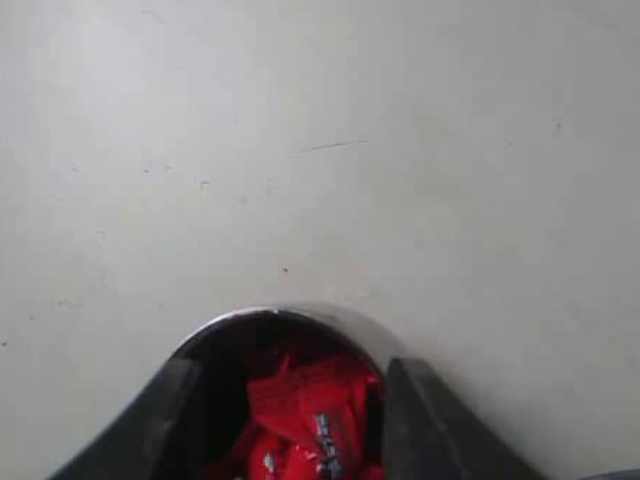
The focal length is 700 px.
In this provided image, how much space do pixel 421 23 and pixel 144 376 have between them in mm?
157

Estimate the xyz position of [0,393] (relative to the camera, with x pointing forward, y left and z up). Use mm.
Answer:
(259, 118, -57)

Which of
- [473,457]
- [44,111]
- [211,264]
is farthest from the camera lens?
[44,111]

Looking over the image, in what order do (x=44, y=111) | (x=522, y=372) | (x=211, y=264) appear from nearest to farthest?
(x=522, y=372), (x=211, y=264), (x=44, y=111)

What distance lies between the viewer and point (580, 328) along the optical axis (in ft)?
0.717

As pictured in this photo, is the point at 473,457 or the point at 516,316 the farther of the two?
the point at 516,316

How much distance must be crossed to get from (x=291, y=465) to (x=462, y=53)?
0.151 meters

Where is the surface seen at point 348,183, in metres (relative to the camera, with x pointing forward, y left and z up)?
(0.242, -0.010, 0.020)

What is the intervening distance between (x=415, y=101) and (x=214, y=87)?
0.075m

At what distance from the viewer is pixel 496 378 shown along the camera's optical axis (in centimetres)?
22.2

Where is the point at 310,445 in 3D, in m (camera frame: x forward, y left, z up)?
(0.155, 0.002, -0.045)

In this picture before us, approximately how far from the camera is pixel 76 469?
8.2 cm

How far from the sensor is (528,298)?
0.223 m

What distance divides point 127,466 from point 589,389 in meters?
0.169

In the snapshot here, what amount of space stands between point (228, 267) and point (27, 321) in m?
0.081

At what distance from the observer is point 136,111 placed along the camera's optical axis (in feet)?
0.871

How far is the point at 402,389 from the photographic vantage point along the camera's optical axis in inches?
4.10

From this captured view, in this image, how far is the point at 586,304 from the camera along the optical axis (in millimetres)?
219

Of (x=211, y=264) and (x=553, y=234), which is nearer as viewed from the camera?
(x=553, y=234)

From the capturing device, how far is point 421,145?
0.781ft

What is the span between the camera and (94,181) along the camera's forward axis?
0.868 feet

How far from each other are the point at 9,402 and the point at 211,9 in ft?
0.540

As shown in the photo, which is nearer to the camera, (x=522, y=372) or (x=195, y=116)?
(x=522, y=372)
